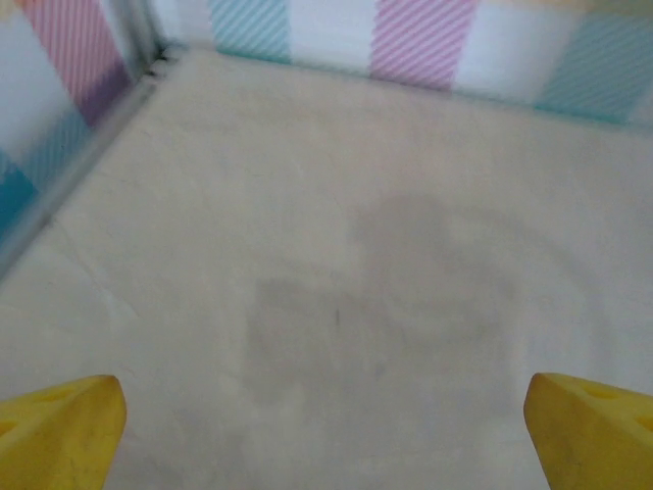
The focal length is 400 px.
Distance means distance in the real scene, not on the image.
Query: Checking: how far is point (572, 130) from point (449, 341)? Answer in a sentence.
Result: I get 25.5 cm.
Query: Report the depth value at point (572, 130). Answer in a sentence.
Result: Point (572, 130) sits about 36.8 cm away.
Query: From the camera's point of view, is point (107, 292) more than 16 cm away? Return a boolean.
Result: True
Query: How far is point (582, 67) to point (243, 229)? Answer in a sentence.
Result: I get 34.8 cm.
